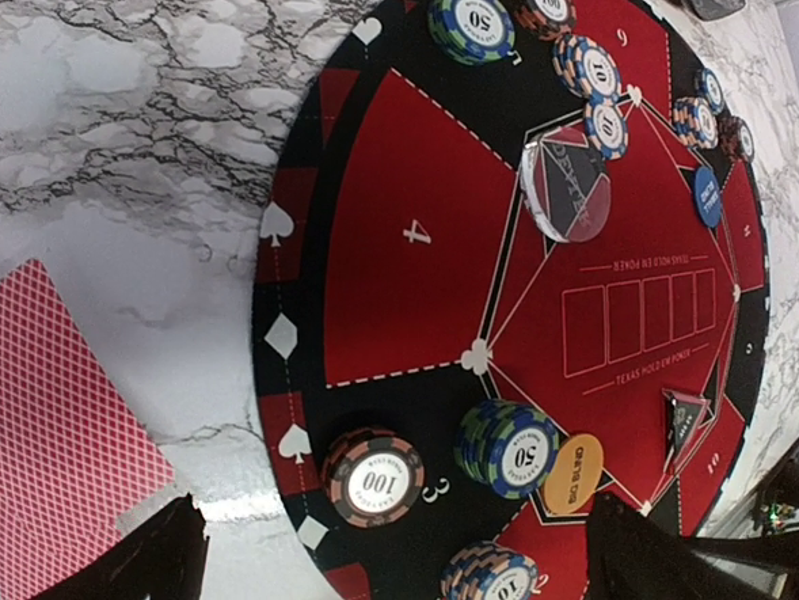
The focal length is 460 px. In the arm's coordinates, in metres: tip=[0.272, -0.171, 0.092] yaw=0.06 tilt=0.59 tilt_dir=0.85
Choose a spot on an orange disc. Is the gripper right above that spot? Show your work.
Orange disc: pixel (569, 486)
Spot straight below the gripper: (300, 424)
Offset right in the picture ≈ 0.146 m
Offset up in the picture ≈ -0.061 m
Picture right, in the arm's axes = (cos(yaw), sin(yaw)) = (cos(0.06), sin(0.06)) = (0.998, 0.060)
Picture up, in the arm's axes = (-sin(yaw), cos(yaw)) = (-0.060, 0.998)
Move = offset right × picture right + offset up × picture up = 0.146 × (0.998, 0.060) + (-0.061) × (-0.060, 0.998) = (0.149, -0.052) m
New position = tip + move = (0.272, -0.171) + (0.149, -0.052) = (0.421, -0.223) m
Distance to move = √(0.149² + (-0.052)²) = 0.158 m
Lined up (within 0.02 m)? 0.158 ≥ 0.02, so no
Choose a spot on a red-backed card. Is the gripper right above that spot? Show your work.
Red-backed card: pixel (50, 456)
Spot straight below the gripper: (300, 424)
Offset right in the picture ≈ -0.093 m
Offset up in the picture ≈ -0.001 m
Picture right, in the arm's axes = (cos(yaw), sin(yaw)) = (cos(0.06), sin(0.06)) = (0.998, 0.060)
Picture up, in the arm's axes = (-sin(yaw), cos(yaw)) = (-0.060, 0.998)
Move = offset right × picture right + offset up × picture up = -0.093 × (0.998, 0.060) + (-0.001) × (-0.060, 0.998) = (-0.093, -0.007) m
New position = tip + move = (0.272, -0.171) + (-0.093, -0.007) = (0.179, -0.178) m
Distance to move = √((-0.093)² + (-0.007)²) = 0.093 m
Lined up (within 0.02 m)? 0.093 ≥ 0.02, so no
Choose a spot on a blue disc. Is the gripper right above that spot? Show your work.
Blue disc: pixel (708, 192)
Spot straight below the gripper: (300, 424)
Offset right in the picture ≈ 0.311 m
Offset up in the picture ≈ 0.121 m
Picture right, in the arm's axes = (cos(yaw), sin(yaw)) = (cos(0.06), sin(0.06)) = (0.998, 0.060)
Picture up, in the arm's axes = (-sin(yaw), cos(yaw)) = (-0.060, 0.998)
Move = offset right × picture right + offset up × picture up = 0.311 × (0.998, 0.060) + 0.121 × (-0.060, 0.998) = (0.303, 0.139) m
New position = tip + move = (0.272, -0.171) + (0.303, 0.139) = (0.575, -0.032) m
Distance to move = √(0.303² + 0.139²) = 0.333 m
Lined up (within 0.02 m)? 0.333 ≥ 0.02, so no
